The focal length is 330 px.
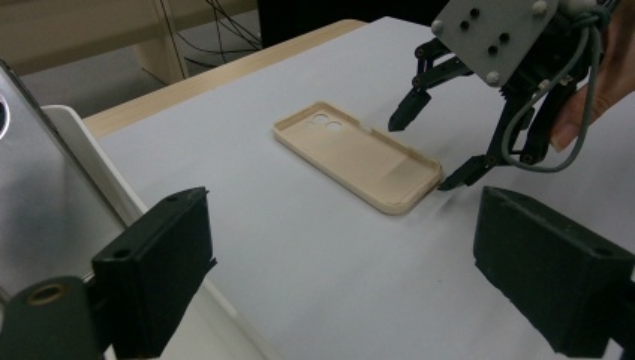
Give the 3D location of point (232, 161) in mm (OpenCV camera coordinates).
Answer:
(-84, -19, 324)

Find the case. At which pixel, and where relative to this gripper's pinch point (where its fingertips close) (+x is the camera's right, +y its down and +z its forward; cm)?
(355, 153), offset (2.9, -3.4, 21.8)

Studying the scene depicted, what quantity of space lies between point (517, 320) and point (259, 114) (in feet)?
1.032

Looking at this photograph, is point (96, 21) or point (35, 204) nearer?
point (35, 204)

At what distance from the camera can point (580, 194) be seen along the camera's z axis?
0.289 metres

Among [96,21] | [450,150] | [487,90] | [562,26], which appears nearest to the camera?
[562,26]

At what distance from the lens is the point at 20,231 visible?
0.197 meters

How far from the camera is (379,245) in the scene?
251mm

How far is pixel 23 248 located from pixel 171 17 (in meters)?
1.595

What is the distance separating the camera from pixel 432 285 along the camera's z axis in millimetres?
226

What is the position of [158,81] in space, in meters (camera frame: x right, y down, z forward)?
(-0.928, -0.574, 1.884)

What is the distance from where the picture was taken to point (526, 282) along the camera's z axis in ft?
0.251

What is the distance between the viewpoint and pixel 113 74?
196.9 centimetres

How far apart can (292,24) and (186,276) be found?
1.594m

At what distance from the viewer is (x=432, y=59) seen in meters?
0.256

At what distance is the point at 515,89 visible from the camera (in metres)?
0.207

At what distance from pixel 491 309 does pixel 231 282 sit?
176mm

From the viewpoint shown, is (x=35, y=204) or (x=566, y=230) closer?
(x=566, y=230)
